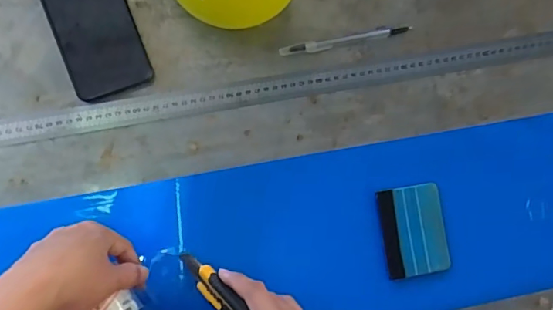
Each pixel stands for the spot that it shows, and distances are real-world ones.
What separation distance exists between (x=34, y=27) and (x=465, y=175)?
493mm

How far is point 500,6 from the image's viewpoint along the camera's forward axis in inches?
22.84

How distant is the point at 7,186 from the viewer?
1.675 ft

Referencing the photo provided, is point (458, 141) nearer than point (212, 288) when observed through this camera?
No

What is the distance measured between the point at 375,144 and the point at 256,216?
15.5 cm

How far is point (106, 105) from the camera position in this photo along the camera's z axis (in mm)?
523

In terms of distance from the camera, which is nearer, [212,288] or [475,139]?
[212,288]

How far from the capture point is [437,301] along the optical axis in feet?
1.81

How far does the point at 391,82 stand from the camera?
1.850ft

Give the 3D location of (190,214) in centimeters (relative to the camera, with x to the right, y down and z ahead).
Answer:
(-9.6, 6.6, 55.2)

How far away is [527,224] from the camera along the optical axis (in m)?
0.58

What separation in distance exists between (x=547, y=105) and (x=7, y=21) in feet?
1.99

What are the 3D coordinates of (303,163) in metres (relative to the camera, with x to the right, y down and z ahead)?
(0.029, 0.010, 0.545)

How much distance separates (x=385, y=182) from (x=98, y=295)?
0.31 metres

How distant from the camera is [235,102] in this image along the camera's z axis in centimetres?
54.1

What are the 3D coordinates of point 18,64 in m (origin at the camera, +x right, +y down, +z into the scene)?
(-0.268, -0.094, 0.517)

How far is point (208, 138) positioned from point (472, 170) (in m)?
0.30

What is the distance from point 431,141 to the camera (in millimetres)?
564

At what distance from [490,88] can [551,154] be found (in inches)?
4.19

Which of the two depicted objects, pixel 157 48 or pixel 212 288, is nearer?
pixel 212 288

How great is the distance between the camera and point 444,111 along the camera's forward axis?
568 millimetres
